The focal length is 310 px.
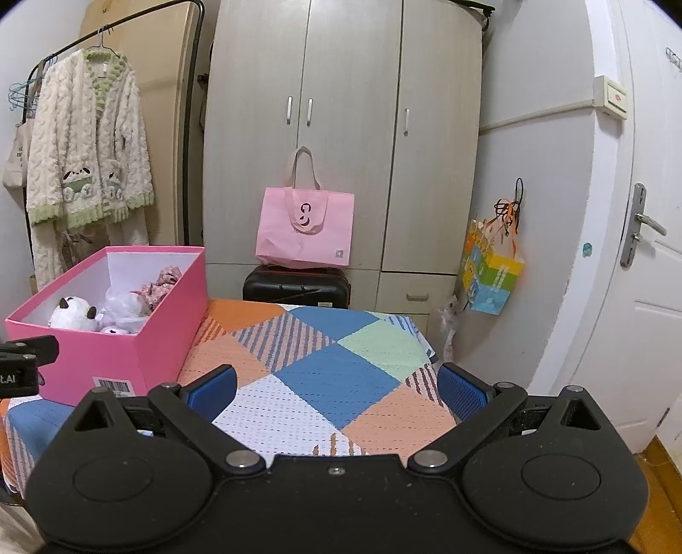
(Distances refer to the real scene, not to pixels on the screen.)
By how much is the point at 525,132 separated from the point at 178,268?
1023 mm

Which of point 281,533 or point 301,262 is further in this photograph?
point 301,262

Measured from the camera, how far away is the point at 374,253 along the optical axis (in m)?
1.22

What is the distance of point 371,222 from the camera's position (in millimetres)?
1173

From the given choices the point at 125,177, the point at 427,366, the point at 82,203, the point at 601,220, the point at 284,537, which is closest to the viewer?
the point at 284,537

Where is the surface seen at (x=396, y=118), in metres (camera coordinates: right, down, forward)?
(0.221, -0.647, 1.019)

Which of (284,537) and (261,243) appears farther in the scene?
(261,243)

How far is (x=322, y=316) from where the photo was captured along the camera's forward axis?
54.9cm

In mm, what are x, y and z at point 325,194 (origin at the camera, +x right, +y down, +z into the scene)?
(-36, -341, 1045)

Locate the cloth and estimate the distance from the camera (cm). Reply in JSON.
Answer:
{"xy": [323, 370], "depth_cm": 40.4}

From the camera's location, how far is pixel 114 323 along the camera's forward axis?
362 mm

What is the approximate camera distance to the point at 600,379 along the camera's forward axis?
68.7cm

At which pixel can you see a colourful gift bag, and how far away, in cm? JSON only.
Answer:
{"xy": [489, 272], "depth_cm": 82.9}

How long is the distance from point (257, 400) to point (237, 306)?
0.25 metres

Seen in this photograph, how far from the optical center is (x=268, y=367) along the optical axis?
1.324ft

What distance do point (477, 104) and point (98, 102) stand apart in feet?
4.64

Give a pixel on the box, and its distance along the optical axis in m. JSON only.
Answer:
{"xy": [106, 341], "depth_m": 0.231}

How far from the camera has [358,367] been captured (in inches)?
16.48

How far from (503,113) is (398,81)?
15.92 inches

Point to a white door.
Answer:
(640, 255)

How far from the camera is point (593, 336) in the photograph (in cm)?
64.2
